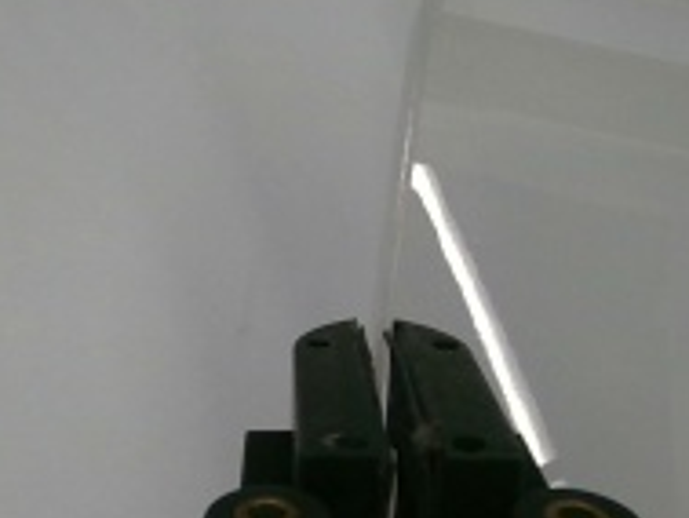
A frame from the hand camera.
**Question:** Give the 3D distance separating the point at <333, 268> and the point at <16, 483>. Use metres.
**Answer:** That's roughly 0.084 metres.

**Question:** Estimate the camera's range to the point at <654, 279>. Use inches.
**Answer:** 5.4 inches.

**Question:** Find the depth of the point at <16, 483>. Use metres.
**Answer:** Roughly 0.149 metres.

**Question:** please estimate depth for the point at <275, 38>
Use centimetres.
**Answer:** It's roughly 22.3 centimetres from the lens.

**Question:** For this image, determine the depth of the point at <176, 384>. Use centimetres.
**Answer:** The depth is 16.6 centimetres.

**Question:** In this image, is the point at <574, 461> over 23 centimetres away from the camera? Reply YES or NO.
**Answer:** NO

